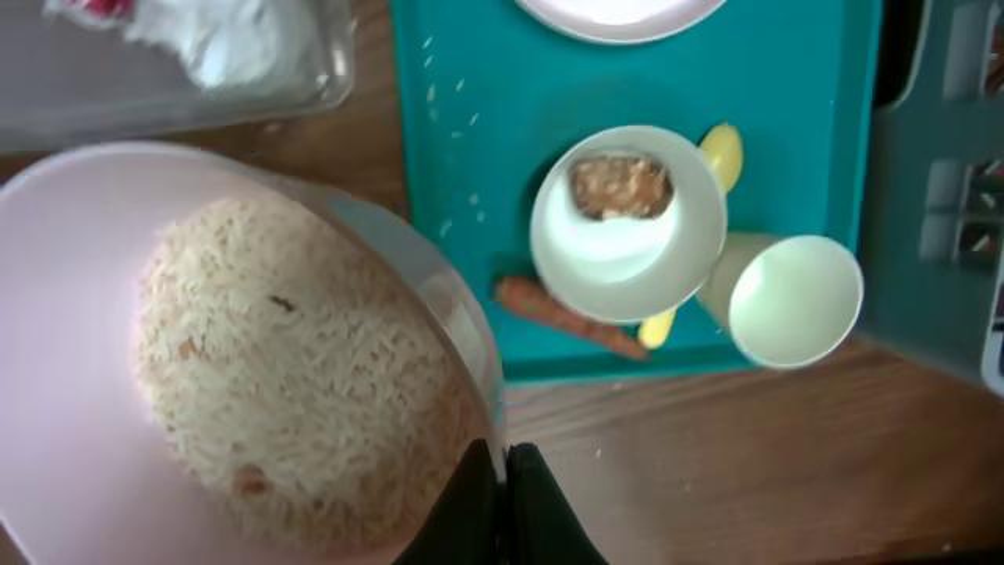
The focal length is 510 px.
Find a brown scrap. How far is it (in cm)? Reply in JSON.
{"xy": [618, 185], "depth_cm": 32.3}
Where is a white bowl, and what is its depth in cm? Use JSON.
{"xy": [71, 269], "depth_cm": 11.0}
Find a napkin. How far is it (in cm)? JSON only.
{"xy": [236, 38], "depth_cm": 28.1}
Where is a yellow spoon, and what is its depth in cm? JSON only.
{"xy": [720, 153], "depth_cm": 33.1}
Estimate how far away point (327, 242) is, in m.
0.120
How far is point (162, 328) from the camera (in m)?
0.124
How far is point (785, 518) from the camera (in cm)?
42.7
